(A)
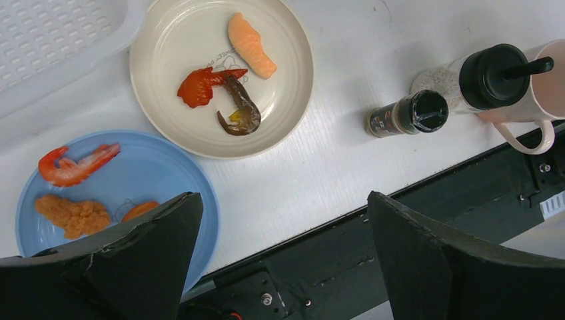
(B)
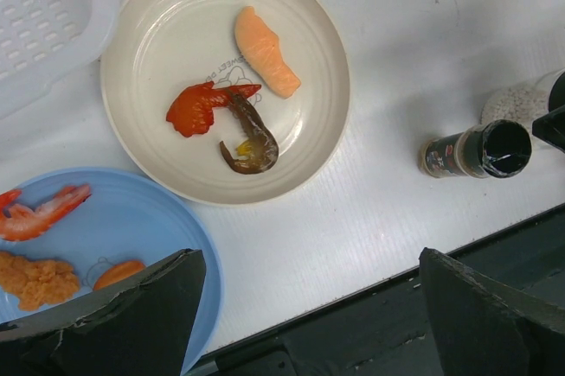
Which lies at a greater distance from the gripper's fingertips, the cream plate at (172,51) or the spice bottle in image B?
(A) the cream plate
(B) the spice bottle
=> A
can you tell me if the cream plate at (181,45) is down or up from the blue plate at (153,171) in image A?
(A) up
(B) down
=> A
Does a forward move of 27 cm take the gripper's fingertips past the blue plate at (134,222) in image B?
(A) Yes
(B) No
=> A
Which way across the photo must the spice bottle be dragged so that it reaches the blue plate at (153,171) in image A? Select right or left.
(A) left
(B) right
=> A
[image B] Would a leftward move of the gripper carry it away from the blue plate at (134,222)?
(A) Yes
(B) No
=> B
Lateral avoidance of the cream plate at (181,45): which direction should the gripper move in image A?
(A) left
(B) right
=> B
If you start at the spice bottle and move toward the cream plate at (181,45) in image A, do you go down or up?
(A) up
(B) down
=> A
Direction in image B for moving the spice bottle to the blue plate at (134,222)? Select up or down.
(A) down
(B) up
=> A
